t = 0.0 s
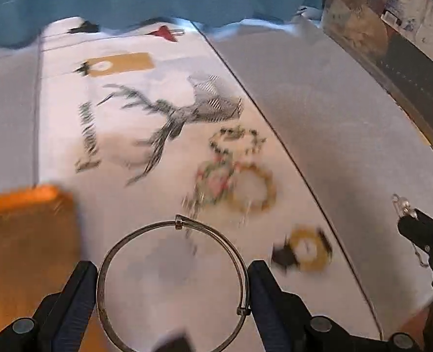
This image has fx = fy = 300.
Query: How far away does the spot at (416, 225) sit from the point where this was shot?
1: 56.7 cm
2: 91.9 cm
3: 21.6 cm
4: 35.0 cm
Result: 3
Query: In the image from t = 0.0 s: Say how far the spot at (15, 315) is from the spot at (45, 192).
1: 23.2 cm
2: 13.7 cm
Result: 2
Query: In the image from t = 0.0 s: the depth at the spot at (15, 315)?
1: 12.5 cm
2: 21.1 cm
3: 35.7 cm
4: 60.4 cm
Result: 2
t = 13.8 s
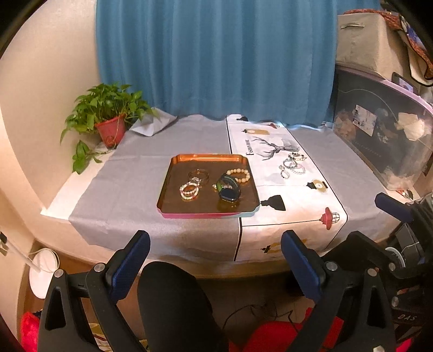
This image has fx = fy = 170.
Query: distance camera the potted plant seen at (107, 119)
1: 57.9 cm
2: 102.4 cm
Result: 1
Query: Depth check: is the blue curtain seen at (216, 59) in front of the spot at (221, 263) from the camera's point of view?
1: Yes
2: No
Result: 2
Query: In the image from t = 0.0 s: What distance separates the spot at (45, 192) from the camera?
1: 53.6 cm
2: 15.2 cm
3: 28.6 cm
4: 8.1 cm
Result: 3
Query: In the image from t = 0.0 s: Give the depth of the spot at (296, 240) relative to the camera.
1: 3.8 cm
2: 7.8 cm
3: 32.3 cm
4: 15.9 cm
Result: 3
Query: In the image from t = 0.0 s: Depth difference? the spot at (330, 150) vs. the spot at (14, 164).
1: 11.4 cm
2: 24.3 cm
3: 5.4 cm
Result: 1
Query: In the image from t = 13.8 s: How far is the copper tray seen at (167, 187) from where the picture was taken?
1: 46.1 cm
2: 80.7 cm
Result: 1
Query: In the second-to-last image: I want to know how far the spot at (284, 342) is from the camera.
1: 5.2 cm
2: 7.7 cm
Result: 2
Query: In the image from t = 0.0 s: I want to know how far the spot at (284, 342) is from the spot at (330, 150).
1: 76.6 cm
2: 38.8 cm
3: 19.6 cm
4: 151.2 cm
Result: 2
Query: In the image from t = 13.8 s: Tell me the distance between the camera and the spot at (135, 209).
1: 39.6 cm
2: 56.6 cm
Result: 1
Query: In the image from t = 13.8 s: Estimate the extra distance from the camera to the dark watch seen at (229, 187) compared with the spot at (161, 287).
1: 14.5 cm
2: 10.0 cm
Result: 1
